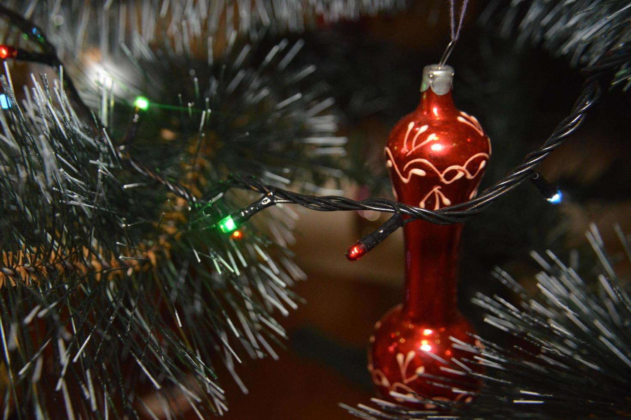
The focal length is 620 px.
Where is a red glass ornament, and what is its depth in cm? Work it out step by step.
Pixel: (431, 249)
Opposite edges: (414, 390), (447, 67)
Apparent size = √((447 − 414)² + (390 − 67)²) = 325 px
Real size ≈ 10.0 cm
Distance from the camera = focal length × real size ÷ apparent size = 620 × 10.0 ÷ 325 = 19.1 cm
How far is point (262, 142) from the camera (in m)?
0.26
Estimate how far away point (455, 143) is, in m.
0.17
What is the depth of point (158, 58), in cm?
25.6
